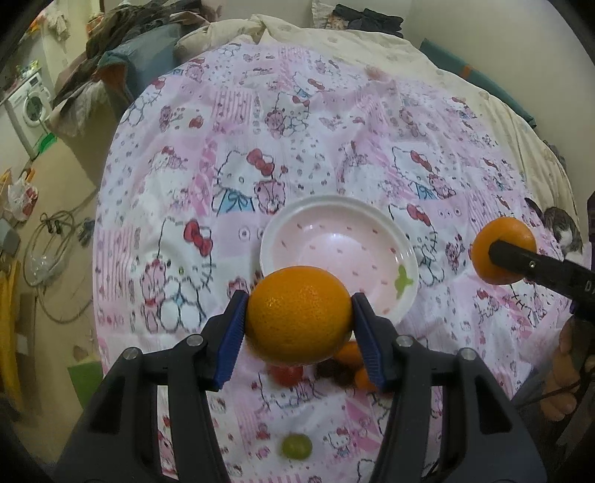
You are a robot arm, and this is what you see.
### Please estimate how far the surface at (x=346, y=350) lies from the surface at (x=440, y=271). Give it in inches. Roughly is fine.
Roughly 7 inches in a straight line.

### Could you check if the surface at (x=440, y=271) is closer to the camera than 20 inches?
yes

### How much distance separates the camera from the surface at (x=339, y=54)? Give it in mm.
That's 693 millimetres.

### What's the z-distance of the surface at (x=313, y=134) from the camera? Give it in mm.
About 384 millimetres from the camera.

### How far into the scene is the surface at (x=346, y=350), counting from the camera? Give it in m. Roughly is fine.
0.21 metres or so.

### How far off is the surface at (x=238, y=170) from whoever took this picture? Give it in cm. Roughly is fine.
32 centimetres.

